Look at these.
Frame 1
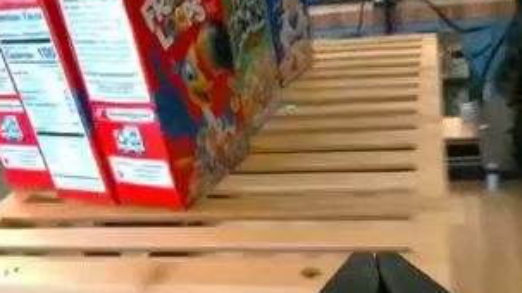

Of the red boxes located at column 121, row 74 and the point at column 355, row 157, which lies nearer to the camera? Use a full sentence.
Of the red boxes located at column 121, row 74 and the point at column 355, row 157, the one in front from the camera's view is the red boxes located at column 121, row 74.
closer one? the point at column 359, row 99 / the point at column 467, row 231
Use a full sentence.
For the point at column 359, row 99 versus the point at column 467, row 231, closer to the camera is the point at column 359, row 99.
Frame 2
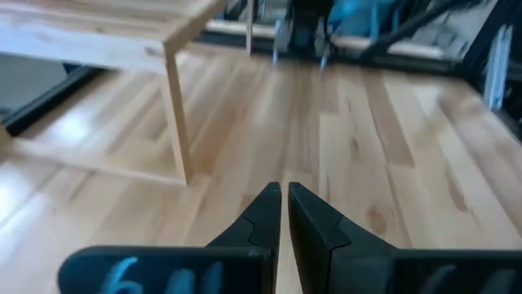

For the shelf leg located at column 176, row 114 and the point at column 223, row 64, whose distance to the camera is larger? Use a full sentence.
Given the shelf leg located at column 176, row 114 and the point at column 223, row 64, the farther one from the lens is the point at column 223, row 64.
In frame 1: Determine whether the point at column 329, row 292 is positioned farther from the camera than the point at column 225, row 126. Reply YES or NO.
NO
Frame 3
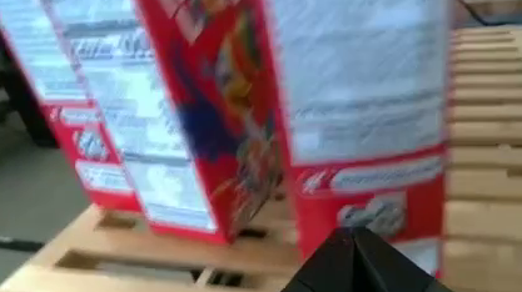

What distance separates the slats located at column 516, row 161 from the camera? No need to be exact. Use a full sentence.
Along the camera's viewing axis, the slats located at column 516, row 161 is 18 centimetres out.
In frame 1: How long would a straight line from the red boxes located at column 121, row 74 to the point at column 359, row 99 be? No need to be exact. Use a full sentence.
The red boxes located at column 121, row 74 and the point at column 359, row 99 are 19 centimetres apart.
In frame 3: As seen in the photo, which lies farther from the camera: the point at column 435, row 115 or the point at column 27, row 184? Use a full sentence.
When the point at column 435, row 115 and the point at column 27, row 184 are compared by camera distance, the farther is the point at column 27, row 184.
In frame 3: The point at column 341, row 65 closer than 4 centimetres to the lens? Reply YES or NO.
NO
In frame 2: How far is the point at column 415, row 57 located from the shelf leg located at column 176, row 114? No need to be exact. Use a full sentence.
The direct distance between the point at column 415, row 57 and the shelf leg located at column 176, row 114 works out to 59 centimetres.
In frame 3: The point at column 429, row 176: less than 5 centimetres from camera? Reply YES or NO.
NO
